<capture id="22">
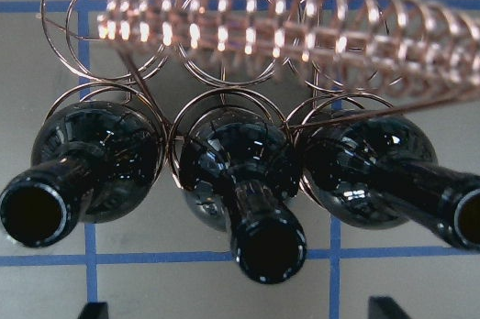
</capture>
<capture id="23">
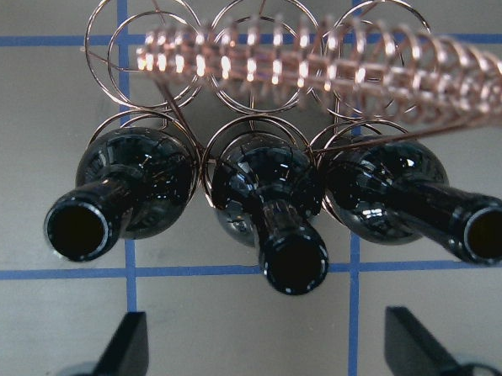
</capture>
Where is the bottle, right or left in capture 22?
Left
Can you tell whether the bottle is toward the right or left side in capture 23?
Left
